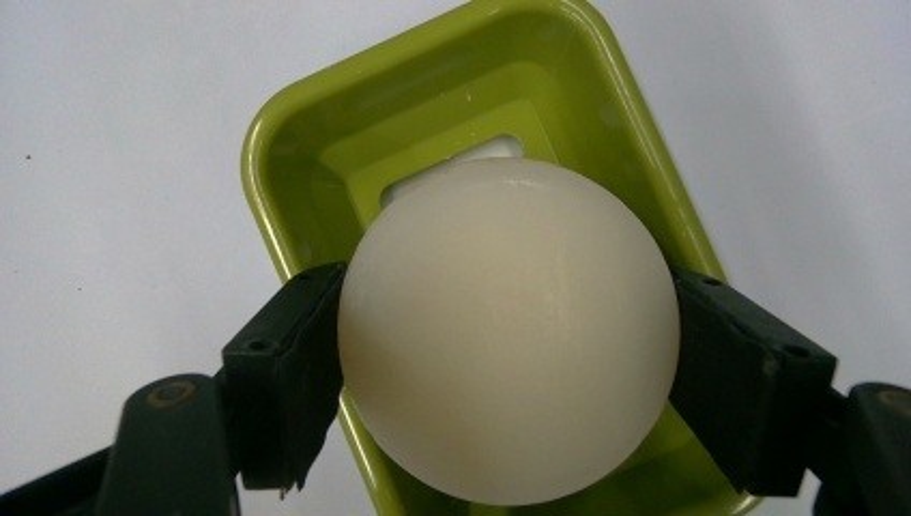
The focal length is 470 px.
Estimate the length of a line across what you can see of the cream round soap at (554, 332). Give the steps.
Real span ≈ 5.9 cm
Edge pixels: (340, 332), (677, 332)
Apparent span = 677 − 340 = 337 px
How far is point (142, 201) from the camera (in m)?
0.148
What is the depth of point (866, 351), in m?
0.131
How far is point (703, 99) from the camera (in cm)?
13.5
